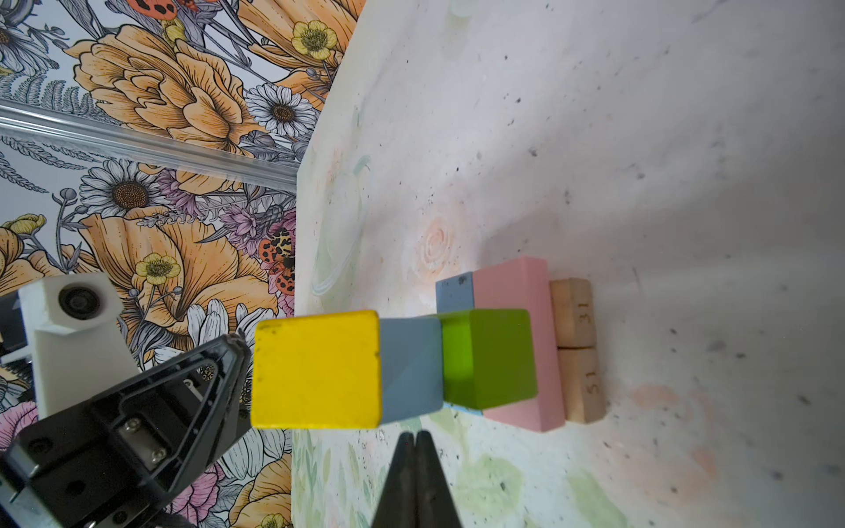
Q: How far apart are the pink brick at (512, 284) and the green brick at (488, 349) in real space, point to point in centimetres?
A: ~3.2 cm
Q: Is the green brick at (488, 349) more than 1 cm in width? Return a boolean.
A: True
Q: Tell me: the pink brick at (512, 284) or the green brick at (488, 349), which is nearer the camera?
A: The green brick is the nearer one.
